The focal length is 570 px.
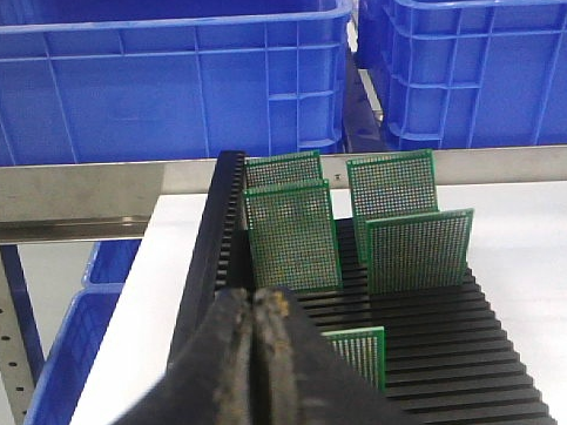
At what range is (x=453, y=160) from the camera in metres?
0.59

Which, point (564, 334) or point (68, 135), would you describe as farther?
point (68, 135)

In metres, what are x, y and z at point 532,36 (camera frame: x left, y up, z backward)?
(-0.224, 0.158, -0.532)

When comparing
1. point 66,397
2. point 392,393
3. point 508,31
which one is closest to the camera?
point 392,393

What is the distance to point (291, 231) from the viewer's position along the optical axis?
39.6cm

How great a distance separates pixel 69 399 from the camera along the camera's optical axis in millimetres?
909

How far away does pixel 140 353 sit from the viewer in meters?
0.38

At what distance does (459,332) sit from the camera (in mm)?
346

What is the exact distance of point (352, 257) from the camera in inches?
16.99

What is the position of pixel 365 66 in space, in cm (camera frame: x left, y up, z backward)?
(-10.9, 19.5, -76.9)

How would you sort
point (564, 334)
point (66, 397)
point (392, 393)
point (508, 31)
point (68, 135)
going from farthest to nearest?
point (66, 397) > point (68, 135) > point (508, 31) > point (564, 334) > point (392, 393)

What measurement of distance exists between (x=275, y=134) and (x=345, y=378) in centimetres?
50.6

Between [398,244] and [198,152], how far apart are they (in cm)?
29.5

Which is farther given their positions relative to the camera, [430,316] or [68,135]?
[68,135]

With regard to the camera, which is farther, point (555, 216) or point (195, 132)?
point (195, 132)

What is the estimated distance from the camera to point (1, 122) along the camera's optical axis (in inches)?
21.83

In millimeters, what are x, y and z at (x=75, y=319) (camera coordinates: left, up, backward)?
(344, -178, -944)

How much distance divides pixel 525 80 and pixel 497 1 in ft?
0.28

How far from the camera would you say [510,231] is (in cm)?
51.3

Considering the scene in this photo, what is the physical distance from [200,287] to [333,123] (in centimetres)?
33.6

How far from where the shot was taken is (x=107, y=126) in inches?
22.25

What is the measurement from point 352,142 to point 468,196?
0.417ft

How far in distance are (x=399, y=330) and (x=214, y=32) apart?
0.31m
